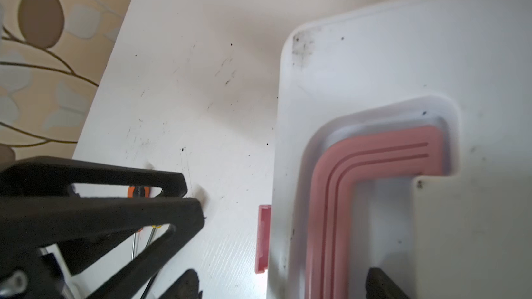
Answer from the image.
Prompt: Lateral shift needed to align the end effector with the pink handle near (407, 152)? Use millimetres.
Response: 54 to the right

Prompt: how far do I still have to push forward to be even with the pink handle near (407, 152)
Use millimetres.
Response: 21

